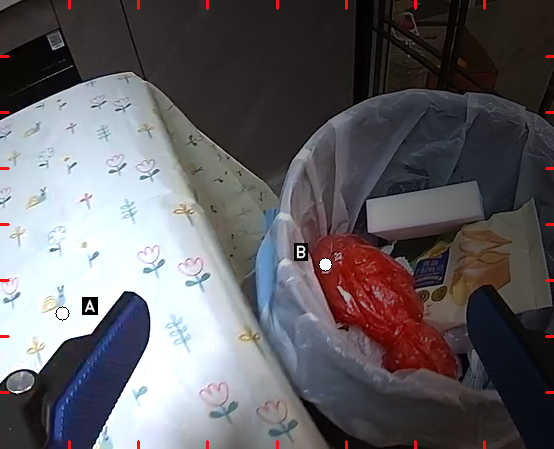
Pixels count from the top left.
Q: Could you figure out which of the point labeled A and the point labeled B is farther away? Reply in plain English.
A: That's the point labeled B.
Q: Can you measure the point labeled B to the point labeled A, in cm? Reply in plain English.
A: About 19.8 centimetres apart.
